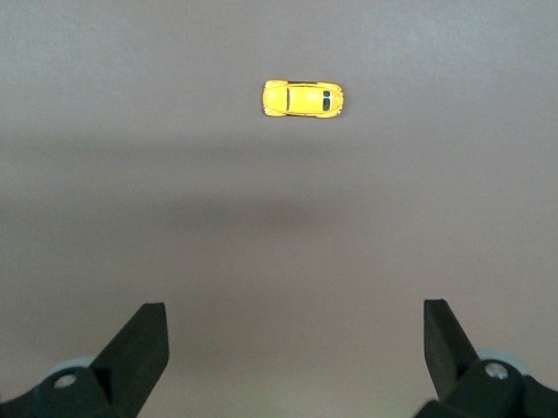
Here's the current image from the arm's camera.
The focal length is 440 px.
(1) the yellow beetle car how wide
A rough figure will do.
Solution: Approximately 43 millimeters.
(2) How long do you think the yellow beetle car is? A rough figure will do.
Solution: I'd put the yellow beetle car at 105 millimeters.
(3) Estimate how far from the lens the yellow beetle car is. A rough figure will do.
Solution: Roughly 556 millimeters.
